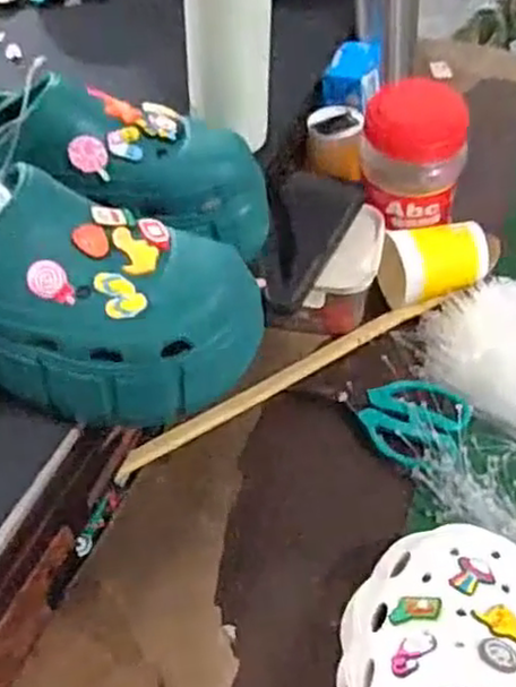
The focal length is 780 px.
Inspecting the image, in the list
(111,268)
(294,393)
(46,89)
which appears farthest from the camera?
(294,393)

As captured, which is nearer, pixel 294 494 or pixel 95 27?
pixel 294 494

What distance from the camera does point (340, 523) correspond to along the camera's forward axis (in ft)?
1.83

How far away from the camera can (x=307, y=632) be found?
504 millimetres

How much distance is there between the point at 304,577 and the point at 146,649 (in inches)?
4.70

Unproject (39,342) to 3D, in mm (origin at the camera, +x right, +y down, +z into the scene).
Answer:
(-127, 1, 465)

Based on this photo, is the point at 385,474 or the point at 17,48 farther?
the point at 17,48

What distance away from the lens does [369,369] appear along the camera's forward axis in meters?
0.66

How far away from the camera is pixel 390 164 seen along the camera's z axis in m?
0.70

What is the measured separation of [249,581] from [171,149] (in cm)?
29.7

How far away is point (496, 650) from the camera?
404 mm

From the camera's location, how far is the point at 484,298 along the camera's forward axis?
67.8 cm

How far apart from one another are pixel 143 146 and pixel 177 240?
84 millimetres

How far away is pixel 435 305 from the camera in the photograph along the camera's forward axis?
2.284 ft

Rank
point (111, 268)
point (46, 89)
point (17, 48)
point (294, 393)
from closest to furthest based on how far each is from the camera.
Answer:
1. point (111, 268)
2. point (46, 89)
3. point (294, 393)
4. point (17, 48)

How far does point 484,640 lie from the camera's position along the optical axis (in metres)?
0.41

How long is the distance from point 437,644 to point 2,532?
26.5cm

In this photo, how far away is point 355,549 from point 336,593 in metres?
0.04

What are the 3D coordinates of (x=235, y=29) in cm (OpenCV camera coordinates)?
(-1.5, -22.6, 62.3)

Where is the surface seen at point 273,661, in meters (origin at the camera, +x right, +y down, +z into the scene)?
(0.010, 0.211, 0.493)

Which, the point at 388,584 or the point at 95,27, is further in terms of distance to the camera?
the point at 95,27

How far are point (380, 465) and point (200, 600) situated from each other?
0.568 ft

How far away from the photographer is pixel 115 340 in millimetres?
461
